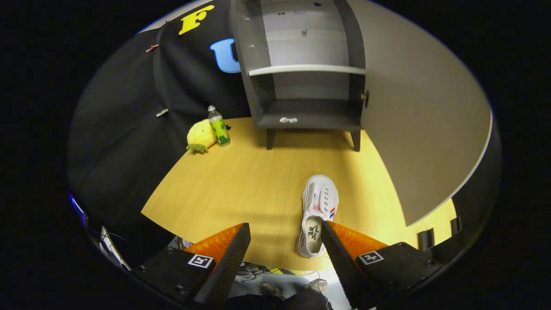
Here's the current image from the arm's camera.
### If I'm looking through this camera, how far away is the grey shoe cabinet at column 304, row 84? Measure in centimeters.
62.0 cm

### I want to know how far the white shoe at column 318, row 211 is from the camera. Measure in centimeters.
29.5 cm

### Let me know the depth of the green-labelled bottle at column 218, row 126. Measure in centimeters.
62.0 cm

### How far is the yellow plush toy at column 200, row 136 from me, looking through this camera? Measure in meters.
0.638 m

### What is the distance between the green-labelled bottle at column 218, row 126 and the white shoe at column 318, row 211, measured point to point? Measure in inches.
21.9 in

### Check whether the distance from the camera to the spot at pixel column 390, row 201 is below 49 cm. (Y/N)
Y

